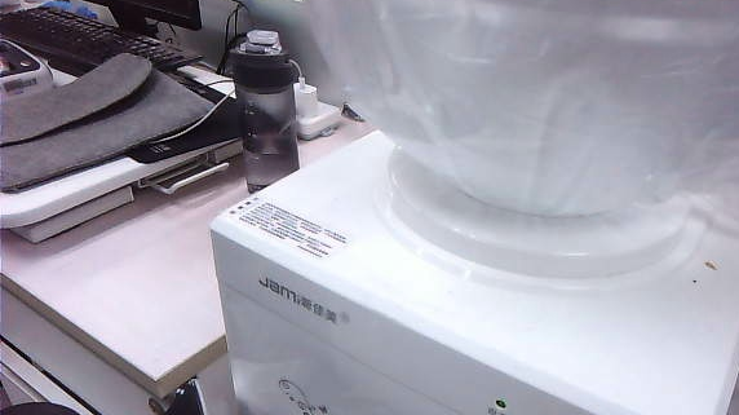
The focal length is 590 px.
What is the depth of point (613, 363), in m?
0.27
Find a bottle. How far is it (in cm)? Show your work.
Position in the image: (265, 75)
Endpoints: (240, 113), (295, 105)
Apparent size = √((295 - 240)² + (113 - 105)²) = 56 px
Actual size ≈ 6.6 cm
Distance from the camera = focal length · actual size / apparent size = 590 · 6.6 / 56 = 69.5 cm
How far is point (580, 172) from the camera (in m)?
0.27
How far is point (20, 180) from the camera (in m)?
0.64
